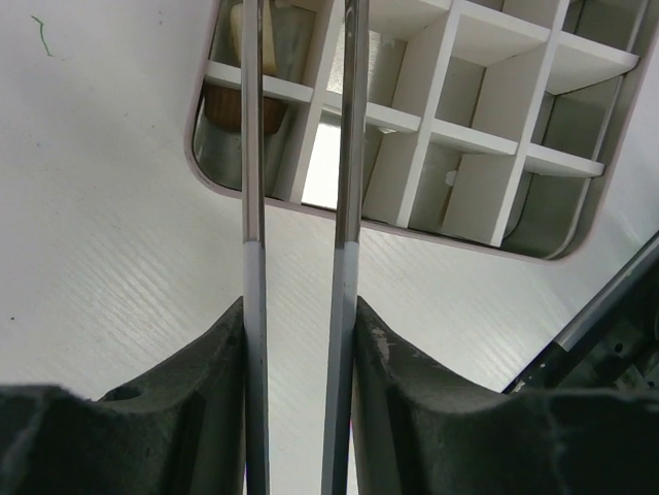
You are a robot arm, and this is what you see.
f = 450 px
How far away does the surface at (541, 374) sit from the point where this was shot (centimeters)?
Seen from the camera, the surface at (541, 374) lies at a depth of 28.2 centimeters.
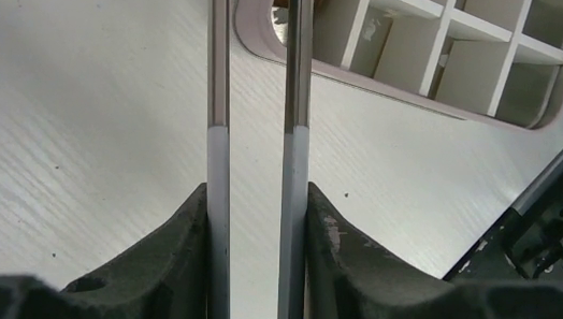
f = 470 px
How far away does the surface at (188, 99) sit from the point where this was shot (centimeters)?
Seen from the camera, the surface at (188, 99) lies at a depth of 24.4 centimeters.
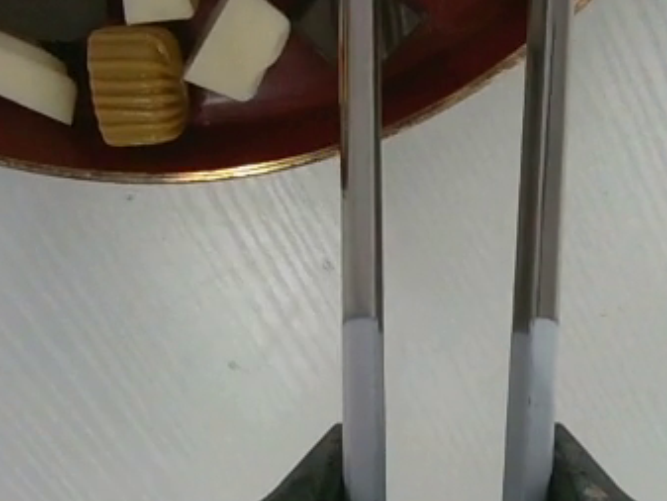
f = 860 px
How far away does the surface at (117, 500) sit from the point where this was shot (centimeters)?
Seen from the camera, the surface at (117, 500) lies at a depth of 28.3 centimeters.
